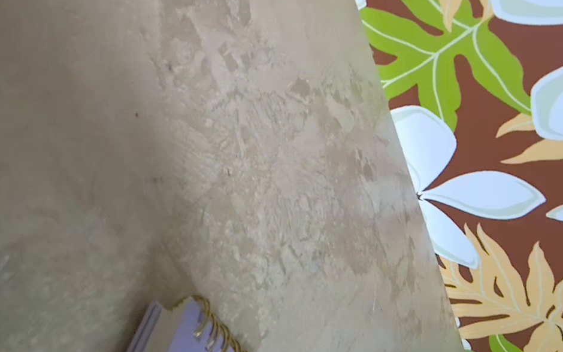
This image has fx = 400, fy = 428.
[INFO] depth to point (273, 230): 21 centimetres.
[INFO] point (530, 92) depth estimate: 40 centimetres.
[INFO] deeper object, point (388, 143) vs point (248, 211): Point (388, 143).
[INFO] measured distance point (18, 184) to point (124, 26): 6 centimetres.
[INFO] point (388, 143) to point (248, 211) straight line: 23 centimetres.
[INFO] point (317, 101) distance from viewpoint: 27 centimetres.
